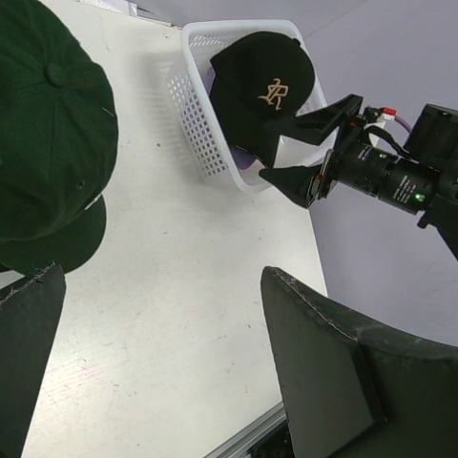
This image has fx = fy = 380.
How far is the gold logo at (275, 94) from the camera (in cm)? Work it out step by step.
True size ~ 3.6 cm
Endpoints: (269, 104), (282, 85)
Size in the image = sqrt((282 - 269)**2 + (104 - 85)**2) = 23 px
Depth = focal length * true size / size in the image = 380 * 3.6 / 23 = 59.5 cm
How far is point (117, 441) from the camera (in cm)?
47.8
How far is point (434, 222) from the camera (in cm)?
40.3
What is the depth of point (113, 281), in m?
0.51
